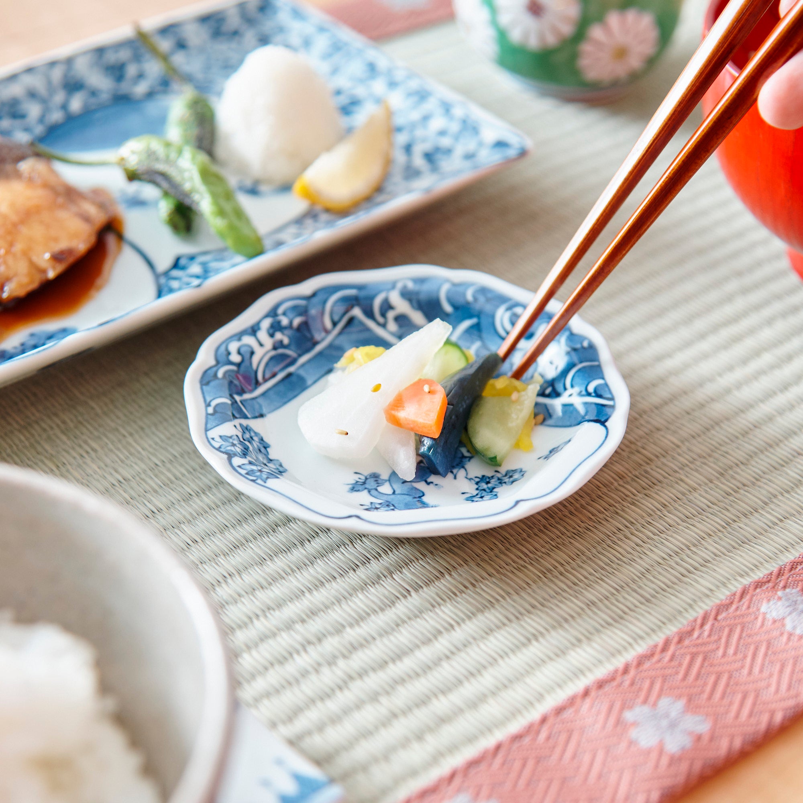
Q1. Measure longest side of the shishito pepper at pixel (183, 184). Report lengths in centimetres. Leave out the unit.
A1. 7.9

Q2. So which is further, the pickled eggplant slice at pixel (457, 411) or the shishito pepper at pixel (183, 184)?
A2. shishito pepper

Q3. what is distance of the orange carrot piece at pixel (418, 408) to the camera
Report lengths in centimetres. Leave out the unit.
A3. 29.9

Q4. Looking at the shishito pepper at pixel (183, 184), how wide is it? Report lengths in centimetres. Leave out the unit.
A4. 1.7

Q5. i wonder if the orange carrot piece at pixel (418, 408) is wider than 3 centimeters
Write 1 for yes and 0 for no.
A5. 0

